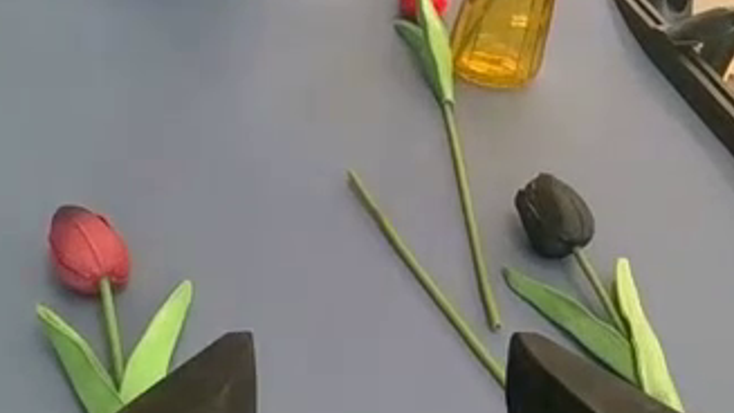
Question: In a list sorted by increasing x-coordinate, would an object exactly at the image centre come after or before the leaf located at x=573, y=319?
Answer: before

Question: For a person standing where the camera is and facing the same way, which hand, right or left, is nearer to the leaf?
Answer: right

